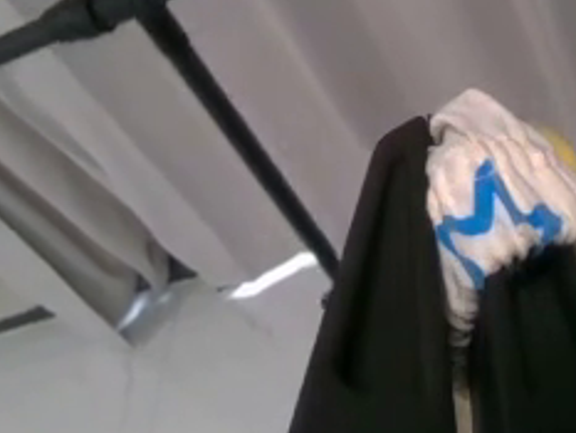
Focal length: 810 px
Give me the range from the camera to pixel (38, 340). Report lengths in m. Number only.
2.12

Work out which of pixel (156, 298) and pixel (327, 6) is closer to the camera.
pixel (327, 6)

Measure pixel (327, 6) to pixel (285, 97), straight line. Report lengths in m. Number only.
0.22

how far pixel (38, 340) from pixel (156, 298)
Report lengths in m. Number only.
0.35

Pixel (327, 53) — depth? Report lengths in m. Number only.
1.42

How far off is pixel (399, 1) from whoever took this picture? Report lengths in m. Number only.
1.34

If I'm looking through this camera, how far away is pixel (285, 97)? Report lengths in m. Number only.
1.50

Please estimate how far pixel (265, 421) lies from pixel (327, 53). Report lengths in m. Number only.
0.75

